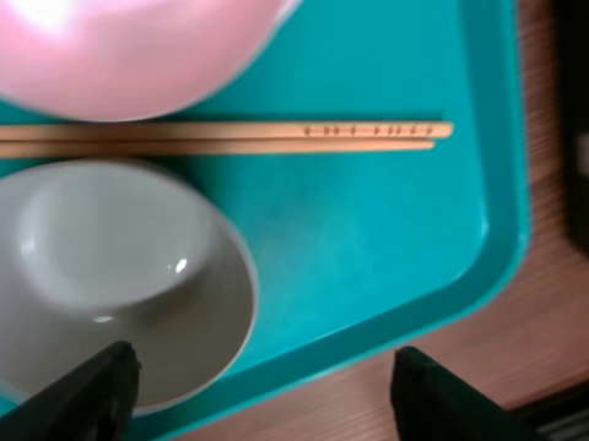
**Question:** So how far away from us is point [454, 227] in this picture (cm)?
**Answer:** ~23.4 centimetres

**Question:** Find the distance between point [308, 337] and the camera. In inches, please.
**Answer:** ~9.7 inches

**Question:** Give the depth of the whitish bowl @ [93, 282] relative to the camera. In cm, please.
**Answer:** ~19.5 centimetres

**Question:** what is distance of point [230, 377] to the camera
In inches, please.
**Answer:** ~9.6 inches

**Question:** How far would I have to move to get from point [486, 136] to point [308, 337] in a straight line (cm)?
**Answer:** ~14.9 centimetres

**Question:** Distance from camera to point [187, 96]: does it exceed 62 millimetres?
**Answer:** yes

